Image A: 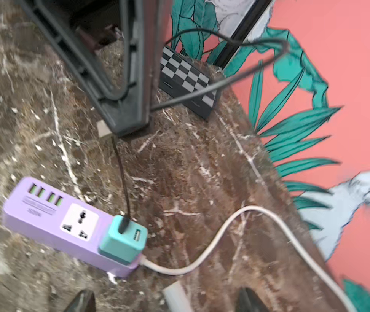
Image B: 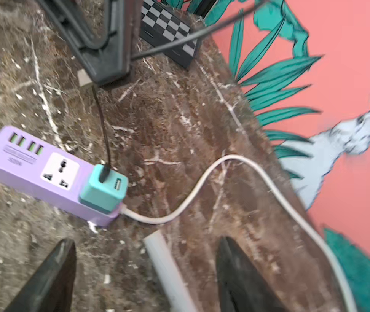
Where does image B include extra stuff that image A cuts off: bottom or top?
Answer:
bottom
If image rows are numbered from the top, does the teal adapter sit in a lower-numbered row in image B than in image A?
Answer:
yes
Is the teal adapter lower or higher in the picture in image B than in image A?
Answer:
higher
